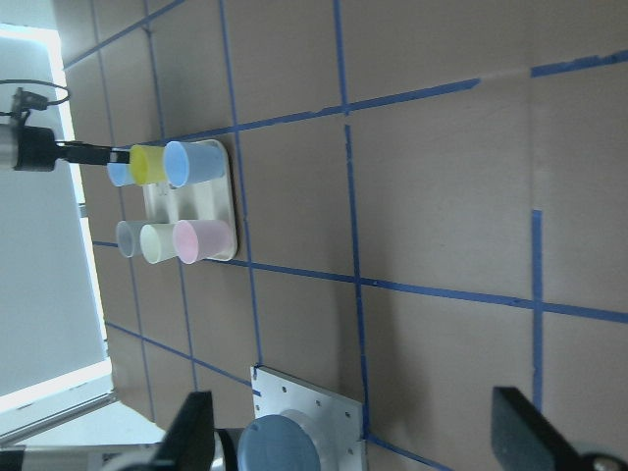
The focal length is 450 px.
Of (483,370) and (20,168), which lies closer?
(483,370)

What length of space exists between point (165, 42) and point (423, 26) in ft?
1.846

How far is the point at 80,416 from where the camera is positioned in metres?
1.283

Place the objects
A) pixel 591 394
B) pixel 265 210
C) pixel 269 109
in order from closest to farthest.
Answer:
1. pixel 591 394
2. pixel 269 109
3. pixel 265 210

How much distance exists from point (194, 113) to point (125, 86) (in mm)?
278

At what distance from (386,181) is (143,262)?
73.9 cm

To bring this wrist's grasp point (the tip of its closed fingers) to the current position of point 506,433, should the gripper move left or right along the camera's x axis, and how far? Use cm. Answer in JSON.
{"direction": "right", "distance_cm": 4.5}

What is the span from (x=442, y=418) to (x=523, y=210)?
0.295 m

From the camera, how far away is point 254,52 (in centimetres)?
70.9

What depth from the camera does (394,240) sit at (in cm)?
59.2

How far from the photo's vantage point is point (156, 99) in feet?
3.054

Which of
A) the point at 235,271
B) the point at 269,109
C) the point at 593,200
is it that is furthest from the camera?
the point at 235,271

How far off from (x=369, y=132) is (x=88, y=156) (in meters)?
0.476

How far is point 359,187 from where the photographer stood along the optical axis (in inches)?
24.26

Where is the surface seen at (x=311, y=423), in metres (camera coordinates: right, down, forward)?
(-0.013, 0.315, 0.750)

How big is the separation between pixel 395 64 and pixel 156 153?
0.472 meters

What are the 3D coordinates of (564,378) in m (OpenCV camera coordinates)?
(0.258, 0.153, 0.476)

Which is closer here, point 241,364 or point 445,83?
point 445,83

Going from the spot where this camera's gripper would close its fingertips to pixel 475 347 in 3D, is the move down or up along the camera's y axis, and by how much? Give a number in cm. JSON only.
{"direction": "down", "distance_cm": 7.7}

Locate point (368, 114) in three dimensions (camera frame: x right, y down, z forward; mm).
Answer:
(63, -153, 586)

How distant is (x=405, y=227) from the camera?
576mm

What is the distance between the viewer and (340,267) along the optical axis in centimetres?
66.6

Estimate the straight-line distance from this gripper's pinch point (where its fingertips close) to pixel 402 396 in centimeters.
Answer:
50.8

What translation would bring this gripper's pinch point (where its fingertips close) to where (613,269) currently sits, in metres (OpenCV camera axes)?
(0.268, -0.025, 0.269)

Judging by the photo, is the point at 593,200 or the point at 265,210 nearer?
the point at 593,200

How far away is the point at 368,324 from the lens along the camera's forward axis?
25.48 inches

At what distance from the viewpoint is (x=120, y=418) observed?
60.45 inches
